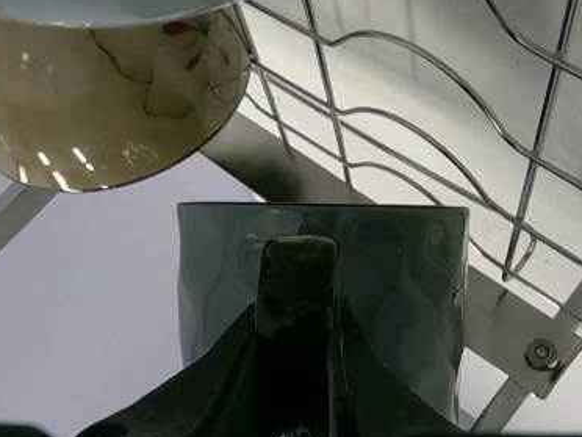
- pixel x=405, y=11 / pixel x=241, y=420 distance (centimeters): 19
- camera-to-pixel x=360, y=249 distance (centimeters): 15
- pixel x=232, y=433 depth (centimeters): 8
- camera-nearest of pixel x=100, y=82 and pixel x=141, y=429: pixel x=141, y=429
- distance from camera to pixel x=405, y=11 (centimeters): 24
- shallower of pixel x=543, y=415 and pixel x=241, y=420: pixel x=241, y=420
- 3D distance between pixel x=141, y=429 and pixel x=360, y=249 (centimeters): 9
